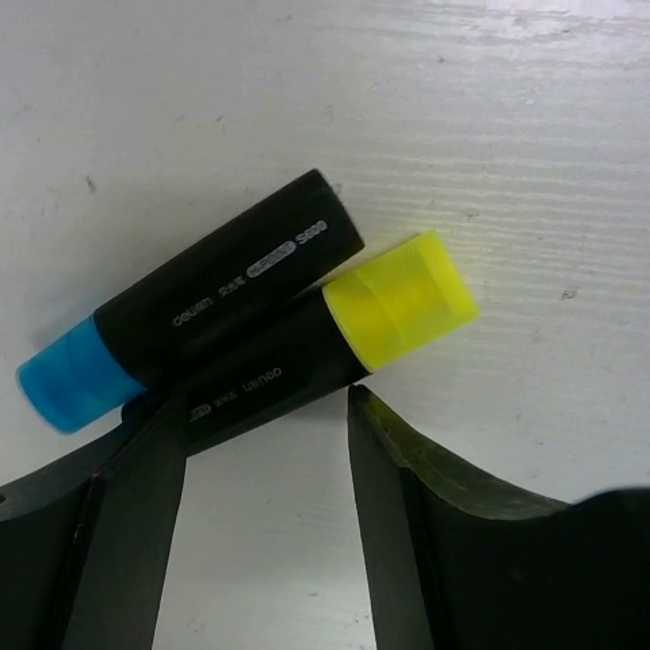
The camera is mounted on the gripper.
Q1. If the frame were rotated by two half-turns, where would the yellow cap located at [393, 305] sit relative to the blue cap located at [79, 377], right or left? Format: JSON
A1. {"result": "right"}

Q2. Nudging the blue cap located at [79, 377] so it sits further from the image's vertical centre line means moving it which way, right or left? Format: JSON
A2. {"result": "left"}

